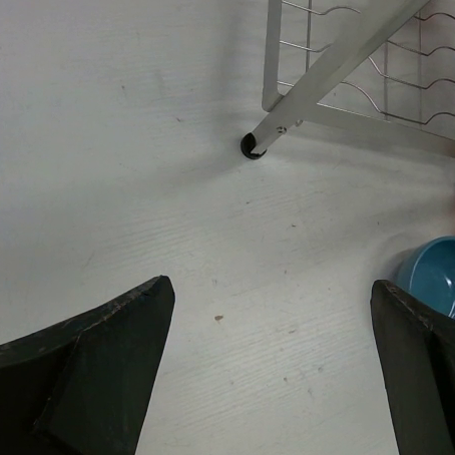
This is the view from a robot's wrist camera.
Q: Should a rope on the dish rack at (422, 74) be pulled rightwards to centre it in the frame?
A: no
Q: The dish rack at (422, 74) lands on which side, left or right, if the image is flipped top-to-bottom?
A: right
